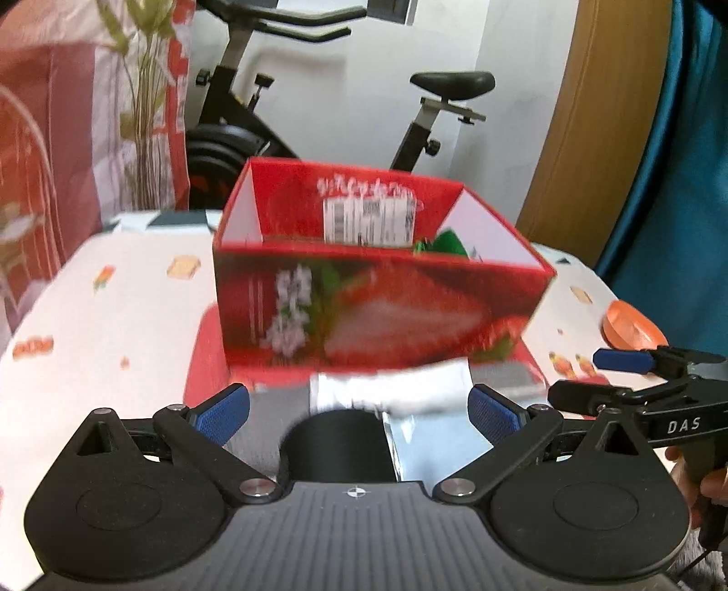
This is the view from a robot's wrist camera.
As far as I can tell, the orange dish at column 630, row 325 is 41.8 centimetres from the camera.
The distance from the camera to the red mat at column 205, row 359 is 30.0 centimetres.
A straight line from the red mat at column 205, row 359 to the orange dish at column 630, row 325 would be 59.6 centimetres long.
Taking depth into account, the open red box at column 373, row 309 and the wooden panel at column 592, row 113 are 75.7 centimetres apart.
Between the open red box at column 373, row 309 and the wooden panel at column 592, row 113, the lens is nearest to the open red box.
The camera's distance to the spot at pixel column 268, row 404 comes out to 24.5 centimetres.
